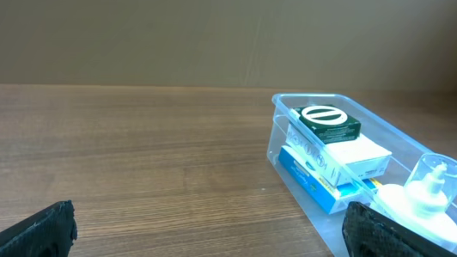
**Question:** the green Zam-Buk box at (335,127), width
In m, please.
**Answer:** 0.068 m

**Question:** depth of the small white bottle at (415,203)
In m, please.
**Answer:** 0.217 m

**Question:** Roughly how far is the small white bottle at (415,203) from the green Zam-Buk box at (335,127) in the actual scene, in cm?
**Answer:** 13.5 cm

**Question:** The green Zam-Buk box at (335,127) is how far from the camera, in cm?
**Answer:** 34.0 cm

